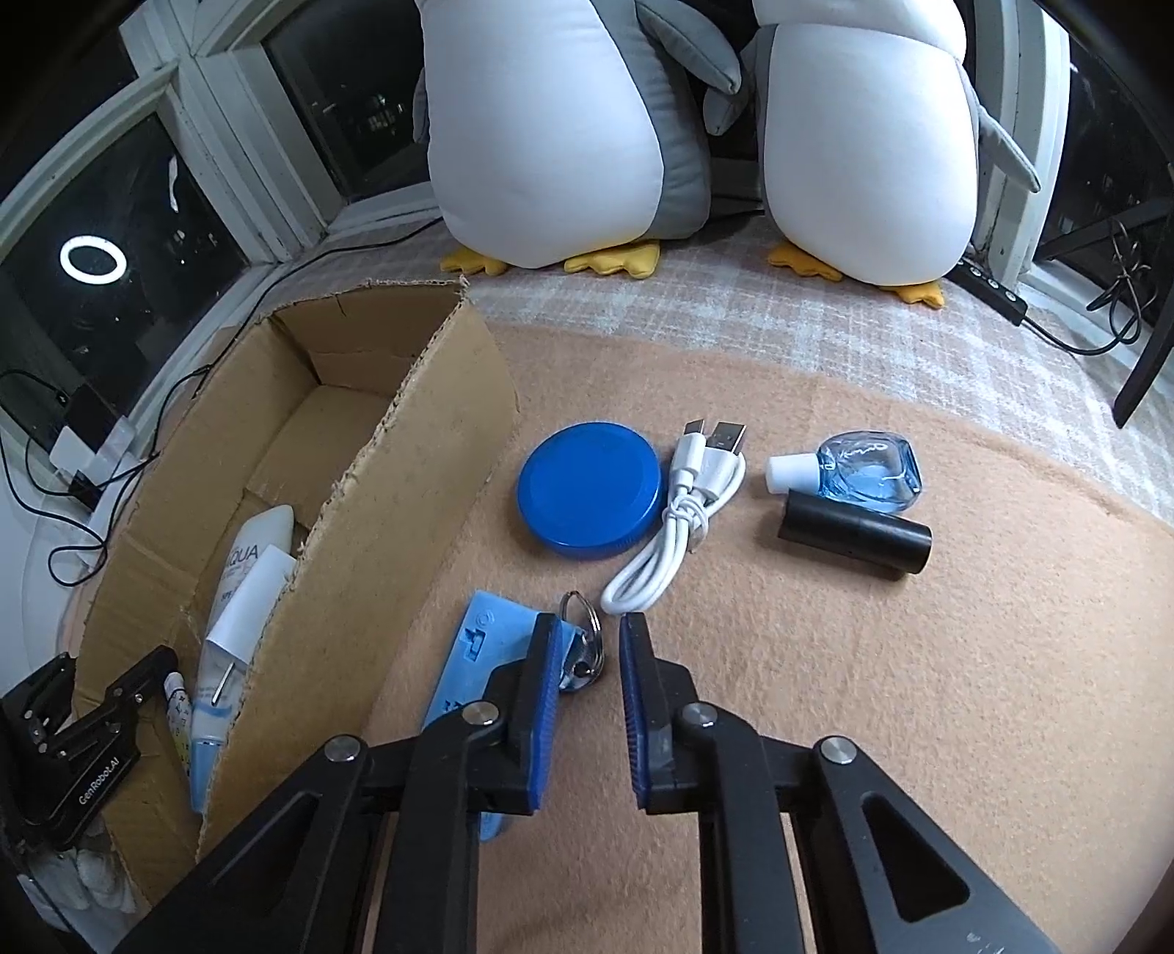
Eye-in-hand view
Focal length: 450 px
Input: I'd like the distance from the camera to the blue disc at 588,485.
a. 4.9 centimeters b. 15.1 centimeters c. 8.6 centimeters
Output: b
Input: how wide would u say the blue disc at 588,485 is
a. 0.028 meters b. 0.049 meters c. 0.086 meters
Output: b
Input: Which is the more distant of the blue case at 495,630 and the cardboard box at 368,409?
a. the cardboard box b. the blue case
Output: a
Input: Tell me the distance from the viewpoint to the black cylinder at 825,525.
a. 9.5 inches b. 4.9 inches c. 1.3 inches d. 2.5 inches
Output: b
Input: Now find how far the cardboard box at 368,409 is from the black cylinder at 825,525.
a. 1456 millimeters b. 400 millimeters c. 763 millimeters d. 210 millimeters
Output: d
